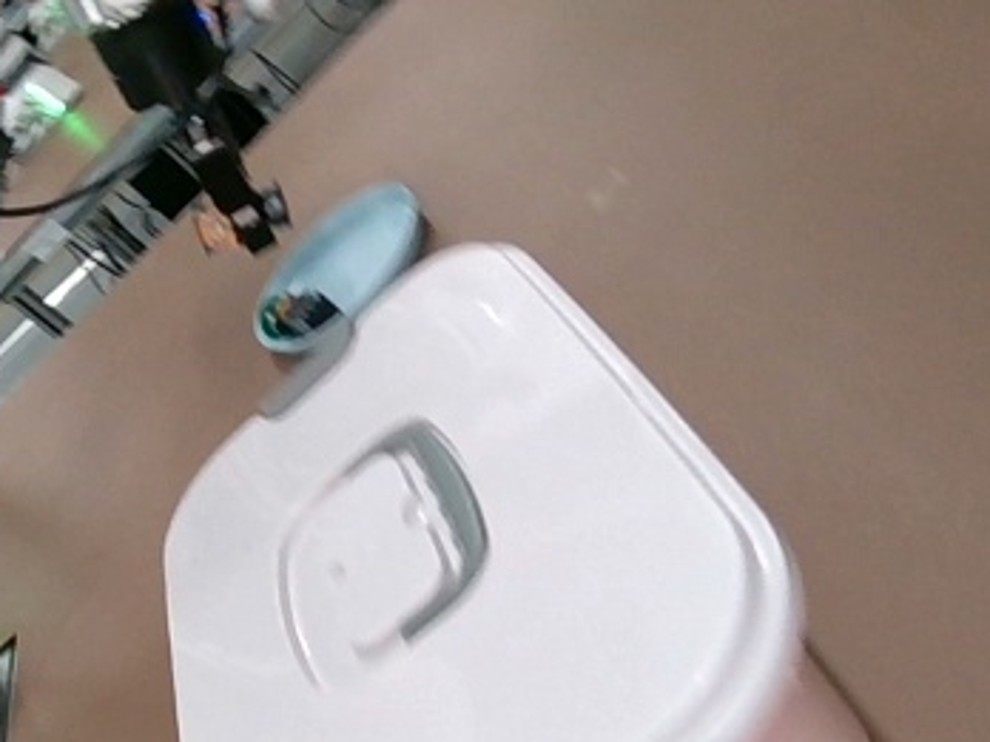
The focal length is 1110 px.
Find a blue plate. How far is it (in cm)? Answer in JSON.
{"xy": [365, 237], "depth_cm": 97.0}
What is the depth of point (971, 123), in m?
0.572
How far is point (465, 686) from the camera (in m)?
0.376
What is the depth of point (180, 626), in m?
0.521
